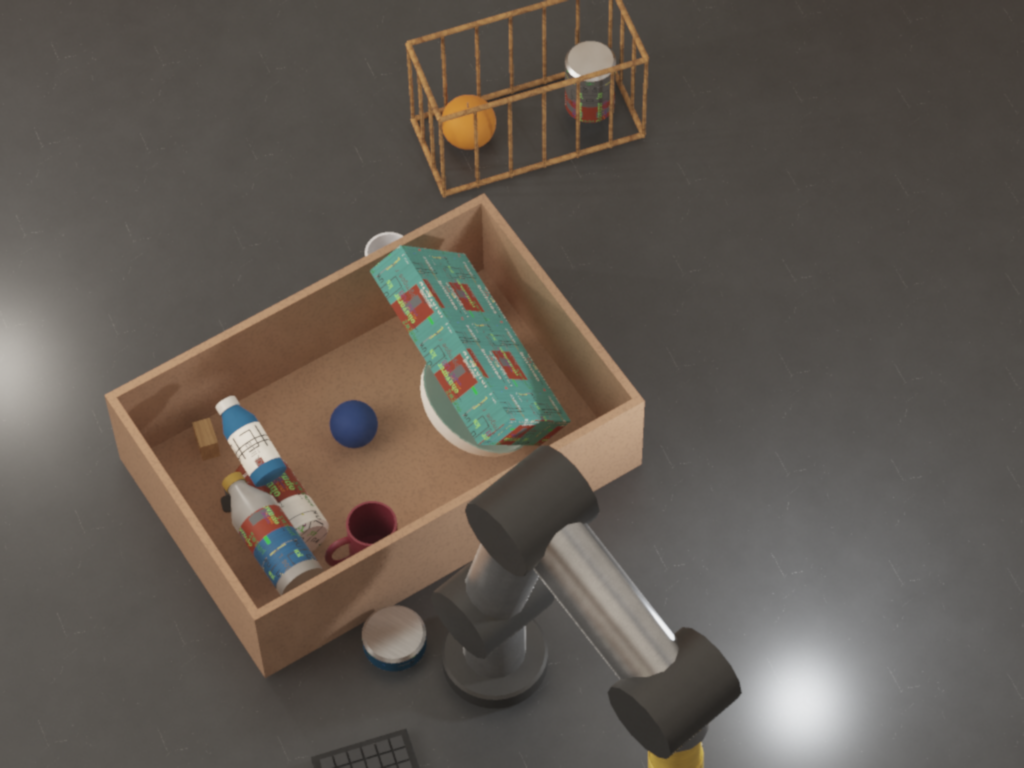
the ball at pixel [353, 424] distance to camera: 4.18 m.
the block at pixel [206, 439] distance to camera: 4.20 m.
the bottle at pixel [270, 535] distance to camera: 4.02 m.
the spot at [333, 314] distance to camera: 4.24 m.
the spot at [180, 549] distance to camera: 4.15 m.
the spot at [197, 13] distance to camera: 4.63 m.
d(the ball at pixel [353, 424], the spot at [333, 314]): 0.17 m.
